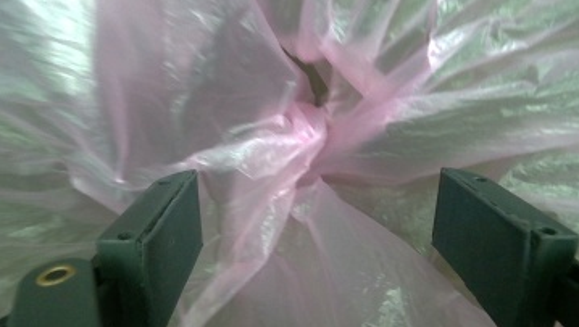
Work out how far the surface at 57,273 is from the surface at 552,292. I need it in centimeters. Use a full sentence. -> The surface at 57,273 and the surface at 552,292 are 9.1 centimetres apart.
Tell me the distance from the viewpoint to the surface at 57,273. I need it in centimeters. Use a full sentence. -> In this image, the depth of the surface at 57,273 is roughly 6.2 centimetres.
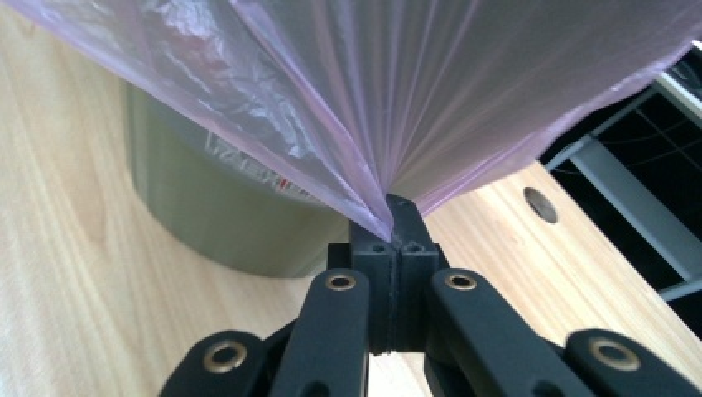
Work out how far the surface at 159,344 is from the surface at 19,128. I need it in centimeters. Use a full sentence. -> The surface at 159,344 and the surface at 19,128 are 12.8 centimetres apart.
Tell me the distance from the viewpoint to the surface at 19,128. I need it in centimeters. Use a full sentence. -> In this image, the depth of the surface at 19,128 is roughly 17.3 centimetres.
